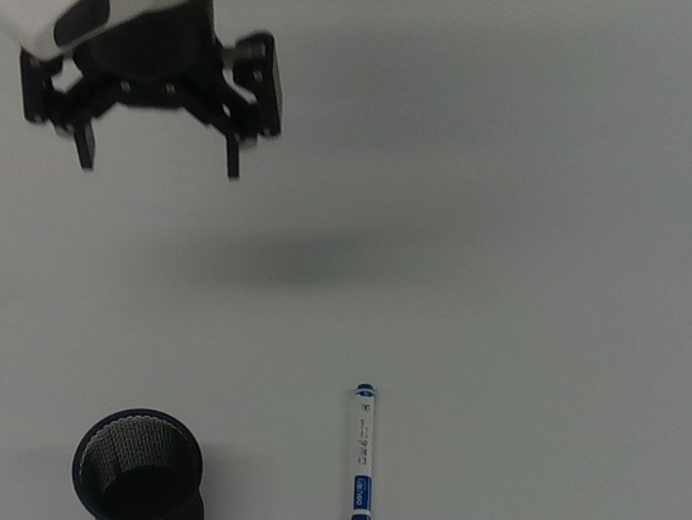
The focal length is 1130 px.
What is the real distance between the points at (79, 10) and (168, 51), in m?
0.07
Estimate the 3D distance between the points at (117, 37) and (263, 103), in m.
0.10
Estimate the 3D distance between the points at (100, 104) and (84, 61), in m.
0.03
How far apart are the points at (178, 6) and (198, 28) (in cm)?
2.5
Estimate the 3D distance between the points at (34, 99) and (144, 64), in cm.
9.6
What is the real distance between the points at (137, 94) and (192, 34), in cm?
7.3
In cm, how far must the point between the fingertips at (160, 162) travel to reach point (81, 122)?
6.6
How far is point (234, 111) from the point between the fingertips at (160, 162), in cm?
6.8
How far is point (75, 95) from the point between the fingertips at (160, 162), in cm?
6.9
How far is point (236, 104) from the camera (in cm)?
68.5
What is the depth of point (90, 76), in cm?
64.2
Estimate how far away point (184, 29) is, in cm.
58.5
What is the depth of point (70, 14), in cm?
52.5
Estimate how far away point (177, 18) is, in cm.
57.5
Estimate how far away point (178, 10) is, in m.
0.57
